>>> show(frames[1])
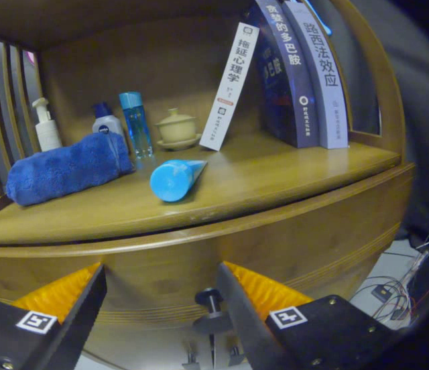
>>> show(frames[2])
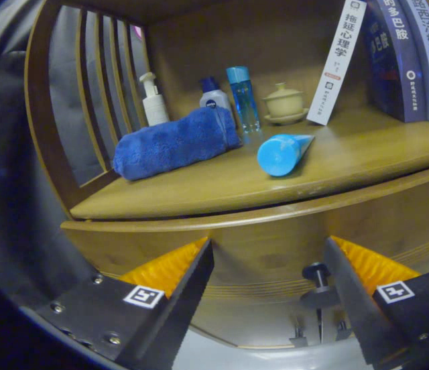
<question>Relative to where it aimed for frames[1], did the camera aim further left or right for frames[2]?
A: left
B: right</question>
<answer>A</answer>
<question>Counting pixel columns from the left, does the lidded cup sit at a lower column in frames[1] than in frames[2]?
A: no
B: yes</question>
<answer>B</answer>
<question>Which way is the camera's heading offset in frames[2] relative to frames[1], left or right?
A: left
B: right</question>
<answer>A</answer>
